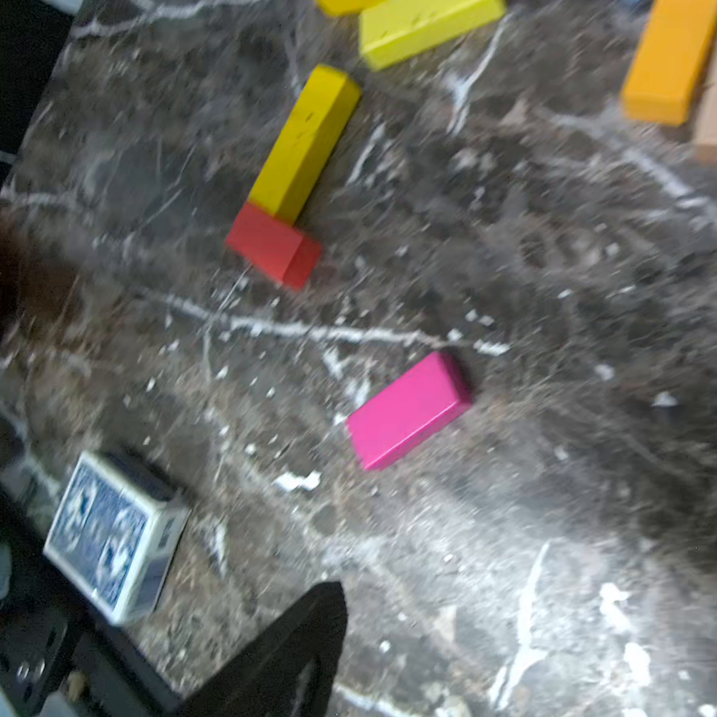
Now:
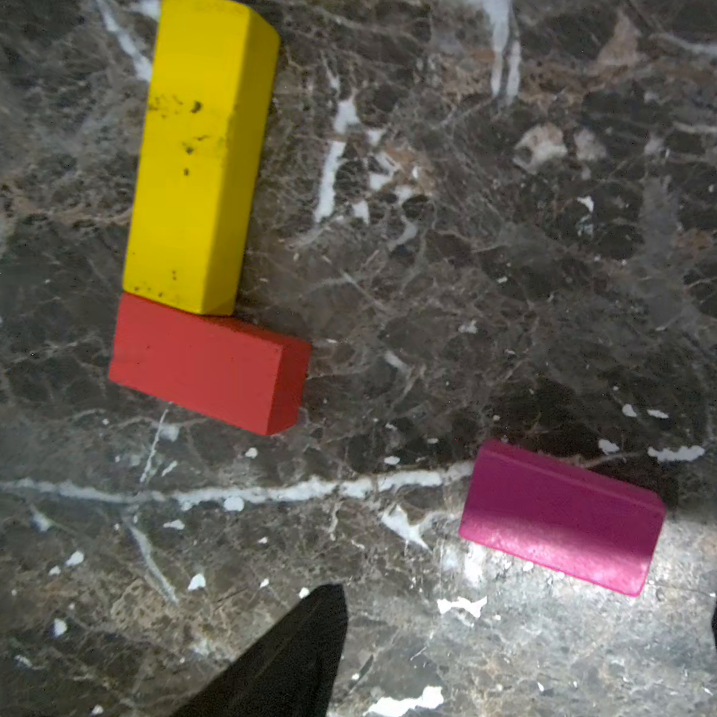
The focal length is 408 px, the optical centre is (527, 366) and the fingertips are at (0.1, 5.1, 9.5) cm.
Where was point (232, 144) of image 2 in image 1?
[317, 136]
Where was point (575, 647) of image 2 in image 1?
[401, 467]
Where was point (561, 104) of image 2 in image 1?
[480, 139]
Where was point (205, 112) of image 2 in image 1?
[311, 120]
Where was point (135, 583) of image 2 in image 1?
[193, 367]
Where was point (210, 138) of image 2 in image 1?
[308, 132]
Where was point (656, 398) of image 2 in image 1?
[488, 310]
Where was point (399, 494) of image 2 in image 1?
[337, 341]
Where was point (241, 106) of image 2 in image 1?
[328, 119]
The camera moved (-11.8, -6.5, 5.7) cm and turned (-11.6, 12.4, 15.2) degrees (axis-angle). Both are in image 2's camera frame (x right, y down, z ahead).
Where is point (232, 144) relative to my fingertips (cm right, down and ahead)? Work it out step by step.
Match in image 1: (317, 136)
Lens distortion: small, but non-square pixels can throw off triangulation
Estimated depth ≈ 12.9 cm
Right of the camera ≈ -9.3 cm
Down from the camera ≈ -6.6 cm
From the fingertips = (right, down, depth) − fingertips = (-9.3, -6.6, 12.9) − (0.1, 5.1, 9.5) = (-9.4, -11.7, 3.4) cm
Between the fingers? no
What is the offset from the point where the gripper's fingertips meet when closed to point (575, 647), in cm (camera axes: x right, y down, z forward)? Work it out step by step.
Match in image 1: (401, 467)
Lens distortion: small
Without the rotation = (401, 467) rotated by (11.6, -12.4, -15.2) degrees = (326, 431)
Parallax in x = 326 − 575 = -249 px
Pixels from centre = 326 − 527 = -201 px
Depth = (focal length × move right − pixels from centre × move ahead) ÷ parallax = (408 × (-11.8) − (-201) × 5.7) ÷ (-249) = (-4814.4 − (-1145.7)) ÷ (-249) = -3668.7 ÷ (-249) = 14.7 cm
Right of the camera ≈ 1.7 cm
Down from the camera ≈ 9.4 cm
From the fingertips = (right, down, depth) − fingertips = (1.7, 9.4, 14.7) − (0.1, 5.1, 9.5) = (1.6, 4.3, 5.2) cm
Between the fingers? no
